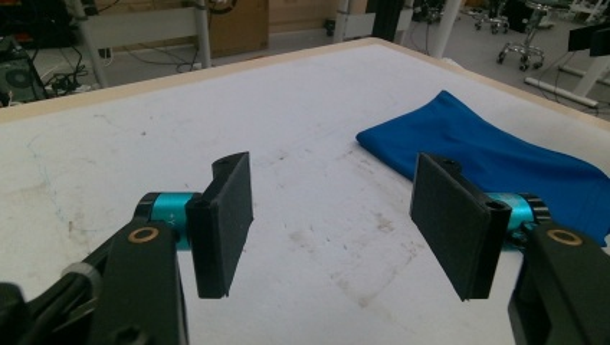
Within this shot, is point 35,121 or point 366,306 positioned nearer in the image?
point 366,306

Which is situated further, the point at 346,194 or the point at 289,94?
the point at 289,94

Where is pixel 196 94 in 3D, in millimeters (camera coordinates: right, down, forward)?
(-143, -103, 409)

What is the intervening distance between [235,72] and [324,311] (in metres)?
0.386

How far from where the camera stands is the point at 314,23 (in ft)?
9.787

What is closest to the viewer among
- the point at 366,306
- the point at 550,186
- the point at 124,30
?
the point at 366,306

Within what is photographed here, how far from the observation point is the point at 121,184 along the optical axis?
26.8 cm

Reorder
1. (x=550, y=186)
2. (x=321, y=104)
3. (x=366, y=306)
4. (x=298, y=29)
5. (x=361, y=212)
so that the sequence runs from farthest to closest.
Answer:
1. (x=298, y=29)
2. (x=321, y=104)
3. (x=550, y=186)
4. (x=361, y=212)
5. (x=366, y=306)

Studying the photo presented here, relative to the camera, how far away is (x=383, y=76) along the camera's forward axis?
0.518 metres

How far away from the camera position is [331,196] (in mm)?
282

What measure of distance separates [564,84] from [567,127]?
2.828m

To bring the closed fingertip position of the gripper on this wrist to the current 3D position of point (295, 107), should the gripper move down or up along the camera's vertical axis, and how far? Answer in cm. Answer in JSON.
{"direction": "up", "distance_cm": 8.7}

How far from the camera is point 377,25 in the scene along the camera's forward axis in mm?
1410

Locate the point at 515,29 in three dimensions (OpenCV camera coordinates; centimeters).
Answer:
(232.2, -157.9, 341.4)

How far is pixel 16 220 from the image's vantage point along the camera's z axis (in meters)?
0.230

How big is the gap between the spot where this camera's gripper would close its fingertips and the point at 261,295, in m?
0.126

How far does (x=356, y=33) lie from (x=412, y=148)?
79.45 inches

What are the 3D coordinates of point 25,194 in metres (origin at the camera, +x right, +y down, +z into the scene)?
(-0.226, 0.018, 0.250)

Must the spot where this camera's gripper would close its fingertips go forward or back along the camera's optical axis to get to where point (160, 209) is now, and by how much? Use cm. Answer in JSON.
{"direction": "back", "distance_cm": 3.0}

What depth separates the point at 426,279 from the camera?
0.223 meters

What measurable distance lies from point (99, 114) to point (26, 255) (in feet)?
0.634

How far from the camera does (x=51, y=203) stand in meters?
0.245

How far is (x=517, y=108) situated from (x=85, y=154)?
1.861ft

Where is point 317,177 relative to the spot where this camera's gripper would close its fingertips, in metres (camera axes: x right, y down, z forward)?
(0.002, 0.003, 0.189)

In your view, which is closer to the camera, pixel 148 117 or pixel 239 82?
pixel 148 117

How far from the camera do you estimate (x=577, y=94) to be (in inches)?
93.50

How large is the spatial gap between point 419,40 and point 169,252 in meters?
3.010
